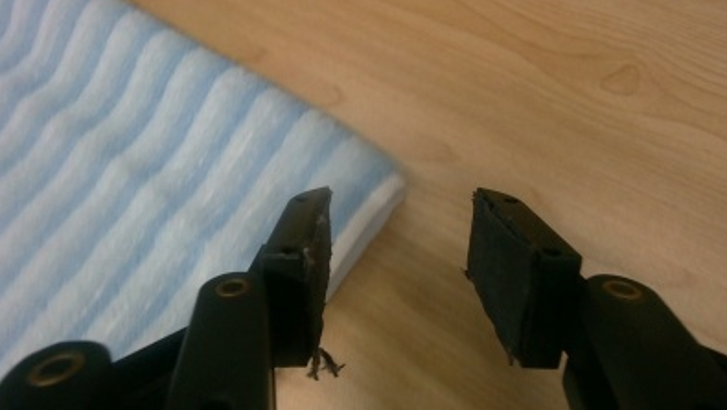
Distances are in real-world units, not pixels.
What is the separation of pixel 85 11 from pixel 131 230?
0.374 feet

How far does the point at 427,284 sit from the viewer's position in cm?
13.4

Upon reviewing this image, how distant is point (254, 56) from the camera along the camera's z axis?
0.562ft

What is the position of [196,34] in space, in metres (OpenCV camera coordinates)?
(-0.076, -0.077, 0.179)

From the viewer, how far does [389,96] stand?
15.8 centimetres

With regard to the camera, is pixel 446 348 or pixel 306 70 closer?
pixel 446 348

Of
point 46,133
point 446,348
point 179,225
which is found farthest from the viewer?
point 46,133

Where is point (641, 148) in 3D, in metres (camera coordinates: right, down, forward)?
(0.098, -0.020, 0.140)

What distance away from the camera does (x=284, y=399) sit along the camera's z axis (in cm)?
12.8

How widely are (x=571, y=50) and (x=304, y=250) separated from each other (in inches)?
5.52

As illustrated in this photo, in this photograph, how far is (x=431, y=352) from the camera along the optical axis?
0.128m

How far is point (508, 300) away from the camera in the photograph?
81 mm

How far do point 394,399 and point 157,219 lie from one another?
0.108 meters

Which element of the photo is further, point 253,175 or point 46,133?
point 46,133

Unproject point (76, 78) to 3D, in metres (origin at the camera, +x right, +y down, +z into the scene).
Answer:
(-0.131, -0.058, 0.180)

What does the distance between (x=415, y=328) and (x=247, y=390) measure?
0.290 ft

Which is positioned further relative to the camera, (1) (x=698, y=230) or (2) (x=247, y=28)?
(2) (x=247, y=28)

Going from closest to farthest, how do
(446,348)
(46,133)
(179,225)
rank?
(446,348) < (179,225) < (46,133)

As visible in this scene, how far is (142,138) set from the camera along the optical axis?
0.164m

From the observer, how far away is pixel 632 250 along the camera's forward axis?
0.130m

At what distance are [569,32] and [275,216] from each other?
0.443ft

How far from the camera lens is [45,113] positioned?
17.6 cm

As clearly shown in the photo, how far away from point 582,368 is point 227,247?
0.110 meters
